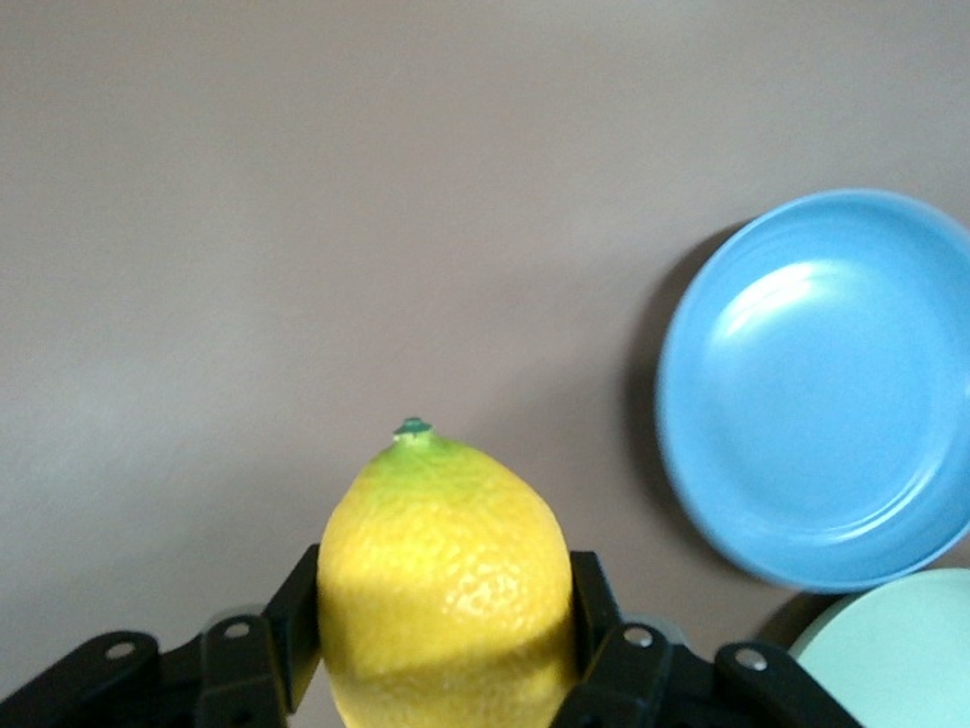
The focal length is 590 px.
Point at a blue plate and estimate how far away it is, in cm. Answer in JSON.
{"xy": [813, 378], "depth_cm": 29.5}
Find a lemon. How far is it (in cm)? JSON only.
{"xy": [446, 575], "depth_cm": 12.0}
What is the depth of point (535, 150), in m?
0.280
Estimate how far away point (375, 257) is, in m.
0.273
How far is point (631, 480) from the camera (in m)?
0.293
